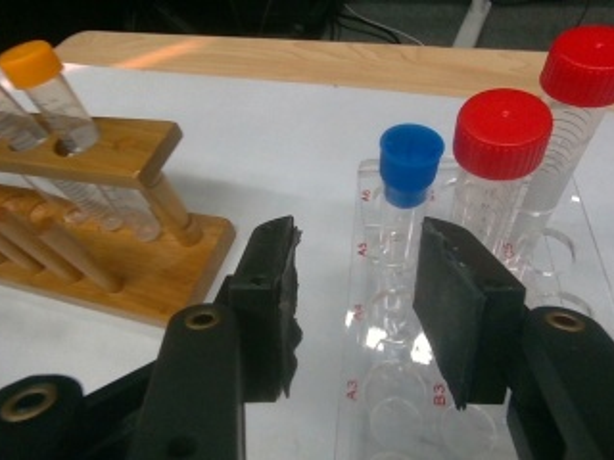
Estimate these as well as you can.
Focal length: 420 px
What's the depth to the blue-capped tube at 407,192?
=> 0.11 meters.
How much greater is the camera distance to the surface at 336,347 than to the surface at 388,319?
=> 0.07 meters.
Give me the depth of the surface at 125,127.
=> 0.19 meters.
Could you estimate how far the surface at 432,397 is from the camera?
=> 0.12 meters.
Quick one: depth of the surface at 505,33?
=> 1.39 meters.
The surface at 553,347 vs the surface at 89,303: is the first one farther from the camera? Return a boolean.
=> False
